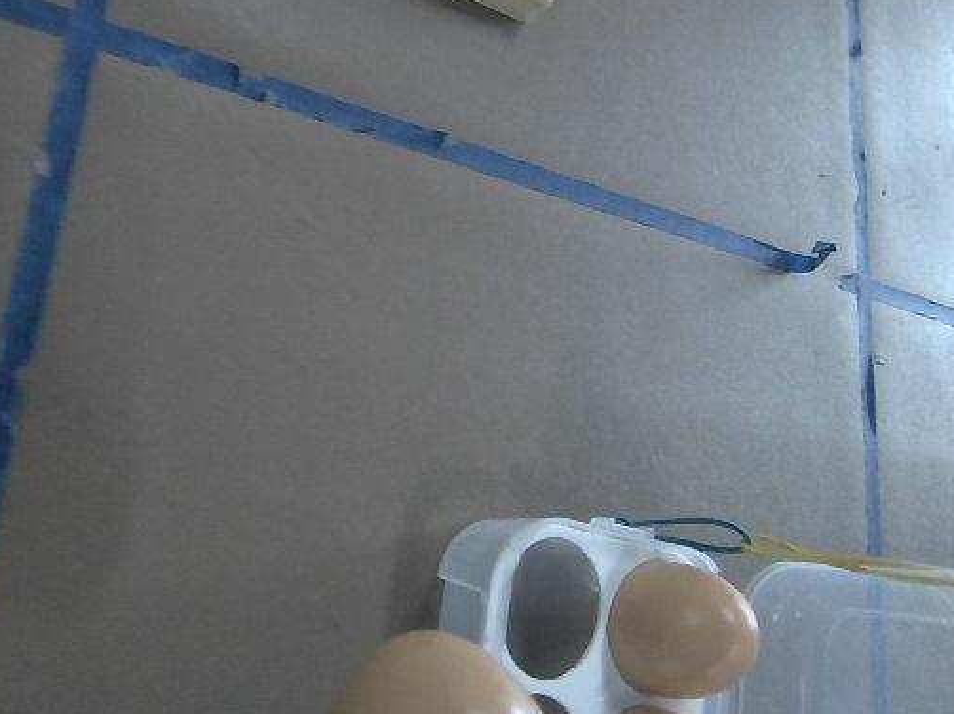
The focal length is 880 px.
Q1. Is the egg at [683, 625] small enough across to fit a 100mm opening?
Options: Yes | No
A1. Yes

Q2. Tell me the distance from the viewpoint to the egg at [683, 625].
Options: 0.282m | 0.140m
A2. 0.282m

